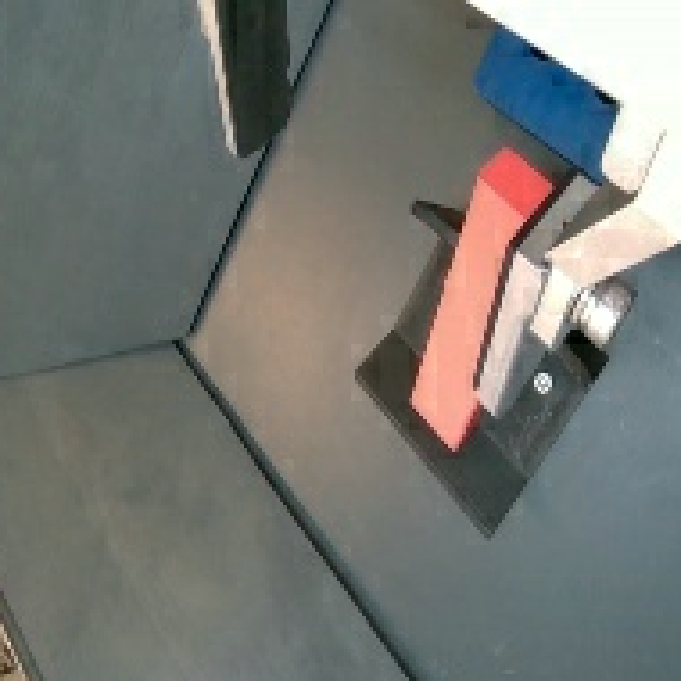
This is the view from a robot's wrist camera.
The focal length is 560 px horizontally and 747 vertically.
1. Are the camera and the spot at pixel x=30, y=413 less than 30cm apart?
No
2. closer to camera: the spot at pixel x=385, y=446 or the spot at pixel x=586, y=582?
Should be the spot at pixel x=586, y=582.
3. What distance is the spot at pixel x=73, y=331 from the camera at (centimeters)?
Roughly 49.5cm.
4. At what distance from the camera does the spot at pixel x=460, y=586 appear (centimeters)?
Roughly 39.6cm.
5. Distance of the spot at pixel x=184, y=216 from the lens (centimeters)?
Maybe 46.3cm.
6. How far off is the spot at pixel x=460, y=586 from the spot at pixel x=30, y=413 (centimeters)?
Looks like 38.0cm.
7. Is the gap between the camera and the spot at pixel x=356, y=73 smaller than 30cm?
No
